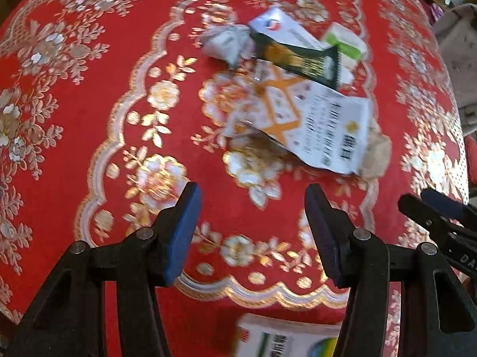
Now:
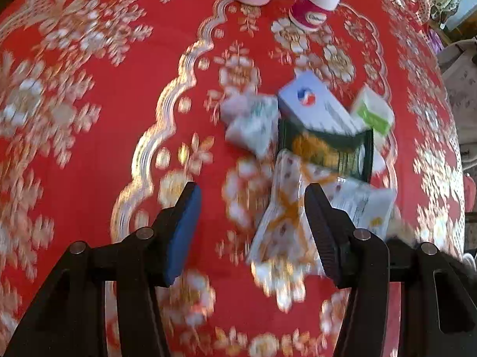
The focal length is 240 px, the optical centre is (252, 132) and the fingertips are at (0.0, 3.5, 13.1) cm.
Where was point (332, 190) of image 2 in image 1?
[301, 89]
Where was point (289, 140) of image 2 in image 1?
[259, 51]
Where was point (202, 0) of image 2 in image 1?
out of view
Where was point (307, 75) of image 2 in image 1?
[276, 12]
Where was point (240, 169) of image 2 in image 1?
[217, 78]
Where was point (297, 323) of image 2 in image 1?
[274, 228]
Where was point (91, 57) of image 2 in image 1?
[103, 13]
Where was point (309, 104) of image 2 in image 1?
[275, 29]
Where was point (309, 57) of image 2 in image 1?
[282, 4]
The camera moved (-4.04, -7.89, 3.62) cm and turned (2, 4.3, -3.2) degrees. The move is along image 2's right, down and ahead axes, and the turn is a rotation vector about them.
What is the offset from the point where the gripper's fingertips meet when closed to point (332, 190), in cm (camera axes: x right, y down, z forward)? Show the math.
Match in image 1: (301, 89)
Lens distortion: small
Corrected for the turn = (301, 89) rotated by (-2, -4.3, 3.2) degrees = (284, 100)
Disparity in y = 100 - 190 = -90 px
Pixels from centre = 100 - 132 = -32 px
Depth = (focal length × move down - pixels from centre × move ahead) / disparity = (240 × (-7.89) - (-32) × 3.62) / (-90) = (-1893.6 - (-115.84)) / (-90) = -1777.76 / (-90) = 19.8 cm
Right of the camera ≈ 7.0 cm
Down from the camera ≈ 5.1 cm
From the fingertips = (right, down, depth) - fingertips = (7.0, 5.1, 19.8) - (0.0, 3.5, 13.1) = (7.0, 1.6, 6.7) cm
Between the fingers? no
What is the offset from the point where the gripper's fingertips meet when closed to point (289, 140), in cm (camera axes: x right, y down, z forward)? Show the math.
Match in image 1: (259, 51)
Lens distortion: small
Corrected for the turn = (259, 51) rotated by (-2, -4.3, 3.2) degrees = (245, 60)
Disparity in y = 60 - 140 = -80 px
Pixels from centre = 60 - 132 = -72 px
Depth = (focal length × move down - pixels from centre × move ahead) / disparity = (240 × (-7.89) - (-72) × 3.62) / (-80) = (-1893.6 - (-260.64)) / (-80) = -1632.96 / (-80) = 20.4 cm
Right of the camera = (x - centre x) × depth / focal length = (289 - 252) × 20.4 / 240 = 3.1 cm
Down from the camera = (y - centre y) × depth / focal length = (140 - 132) × 20.4 / 240 = 0.7 cm
From the fingertips = (right, down, depth) - fingertips = (3.1, 0.7, 20.4) - (0.0, 3.5, 13.1) = (3.1, -2.8, 7.3) cm
Between the fingers? no
